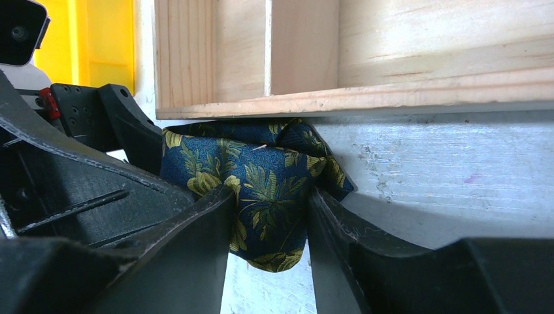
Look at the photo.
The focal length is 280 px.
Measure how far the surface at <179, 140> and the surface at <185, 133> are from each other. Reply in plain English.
Straight line: 0.8 in.

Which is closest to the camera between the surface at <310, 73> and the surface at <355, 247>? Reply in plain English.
It's the surface at <355, 247>.

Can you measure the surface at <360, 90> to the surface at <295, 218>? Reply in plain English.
The distance is about 2.8 in.

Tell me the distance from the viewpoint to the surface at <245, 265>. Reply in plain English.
It's about 8.3 in away.

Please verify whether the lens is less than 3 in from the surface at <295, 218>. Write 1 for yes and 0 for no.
0

